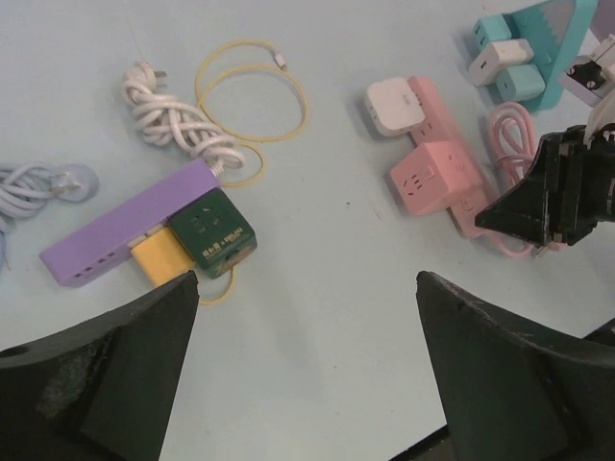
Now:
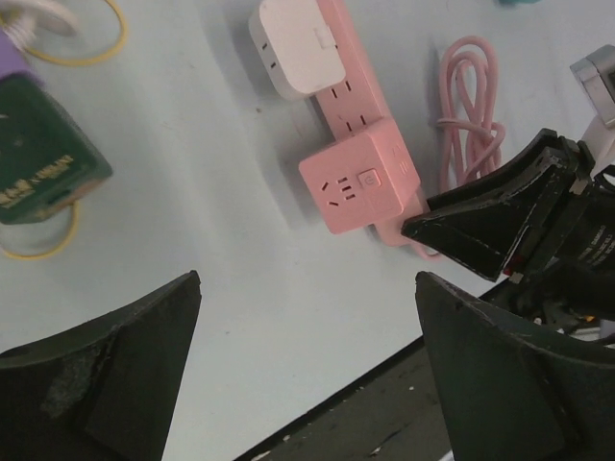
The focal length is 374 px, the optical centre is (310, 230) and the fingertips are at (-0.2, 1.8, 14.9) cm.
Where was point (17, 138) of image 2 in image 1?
[215, 220]
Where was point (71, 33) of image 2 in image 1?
[240, 165]
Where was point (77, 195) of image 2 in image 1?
[238, 258]
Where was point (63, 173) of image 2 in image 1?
[237, 238]
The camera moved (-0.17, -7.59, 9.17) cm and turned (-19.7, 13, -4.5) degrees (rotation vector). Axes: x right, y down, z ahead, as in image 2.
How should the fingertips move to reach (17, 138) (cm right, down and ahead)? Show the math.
Same point in image 1: (215, 220)
Lens distortion: small
Corrected for the turn = (215, 220) rotated by (19.7, -13, 4.5) degrees = (111, 64)
Parallax in x = 111 - 17 = 94 px
Pixels from centre = 111 - 310 = -199 px
Depth = (focal length · move right - pixels from centre · move ahead) / parallax = (374 · (-0.17) - (-199) · 9.17) / 94 = (-63.58 - (-1824.83)) / 94 = 1761.25 / 94 = 18.7 cm
Right of the camera ≈ -14.8 cm
Down from the camera ≈ -4.6 cm
Offset = (right, down, depth) - fingertips = (-14.8, -4.6, 18.7) - (-0.2, 1.8, 14.9) = (-14.6, -6.4, 3.8) cm
Between the fingers? no
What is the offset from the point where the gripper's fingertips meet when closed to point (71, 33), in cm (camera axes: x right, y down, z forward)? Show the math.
Same point in image 1: (240, 165)
Lens distortion: small
Corrected for the turn = (240, 165) rotated by (19.7, -13, 4.5) degrees = (141, -5)
Parallax in x = 141 - 71 = 70 px
Pixels from centre = 141 - 310 = -169 px
Depth = (focal length · move right - pixels from centre · move ahead) / parallax = (374 · (-0.17) - (-169) · 9.17) / 70 = (-63.58 - (-1549.73)) / 70 = 1486.15 / 70 = 21.2 cm
Right of the camera ≈ -13.7 cm
Down from the camera ≈ -11.2 cm
Offset = (right, down, depth) - fingertips = (-13.7, -11.2, 21.2) - (-0.2, 1.8, 14.9) = (-13.5, -13.0, 6.3) cm
Between the fingers? no
